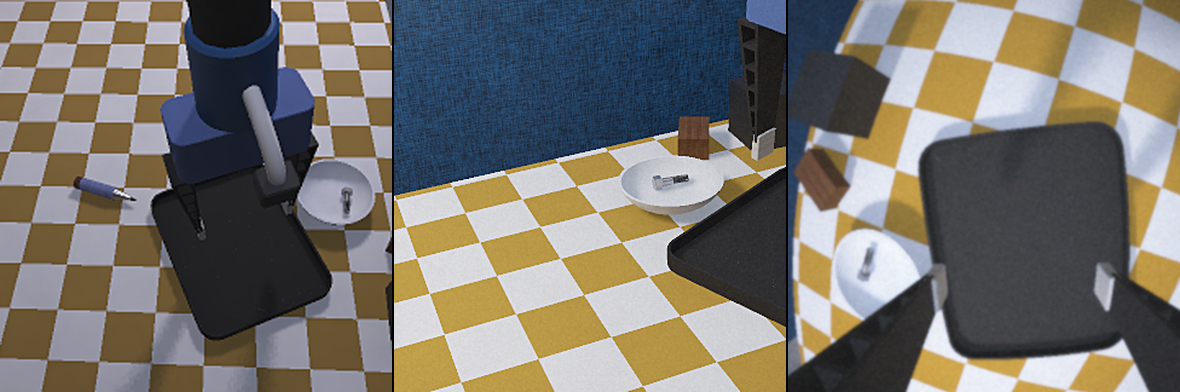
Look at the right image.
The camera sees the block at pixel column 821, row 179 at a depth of 221mm.
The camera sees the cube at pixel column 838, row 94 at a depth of 171mm.
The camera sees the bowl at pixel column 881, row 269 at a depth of 239mm.
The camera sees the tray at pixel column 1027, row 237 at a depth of 214mm.
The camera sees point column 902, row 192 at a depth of 233mm.
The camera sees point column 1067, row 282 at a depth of 212mm.
